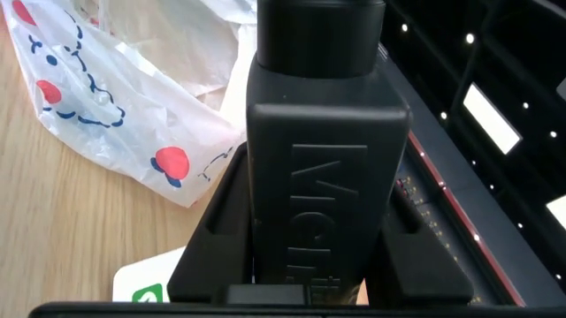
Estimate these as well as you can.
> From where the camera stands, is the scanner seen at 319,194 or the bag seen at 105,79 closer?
the scanner
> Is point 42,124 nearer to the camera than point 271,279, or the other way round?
point 271,279
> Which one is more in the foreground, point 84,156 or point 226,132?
point 84,156
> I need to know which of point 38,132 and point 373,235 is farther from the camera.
point 38,132
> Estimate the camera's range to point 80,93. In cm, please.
16.8 cm
